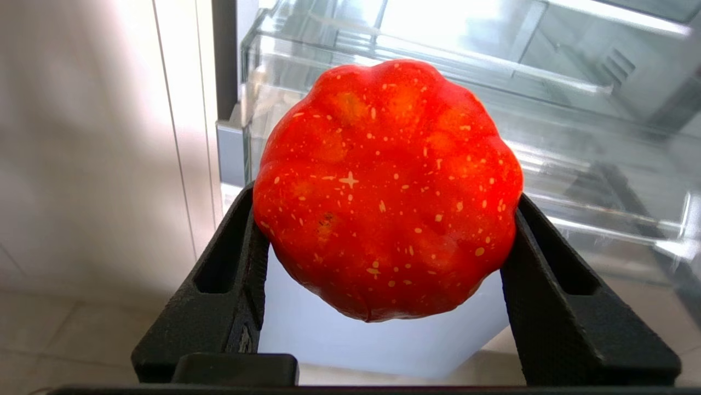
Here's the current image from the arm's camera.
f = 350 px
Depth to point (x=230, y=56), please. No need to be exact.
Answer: 479 mm
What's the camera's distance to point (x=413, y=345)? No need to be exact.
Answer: 864 mm
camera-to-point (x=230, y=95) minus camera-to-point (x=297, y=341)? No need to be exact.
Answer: -387 mm
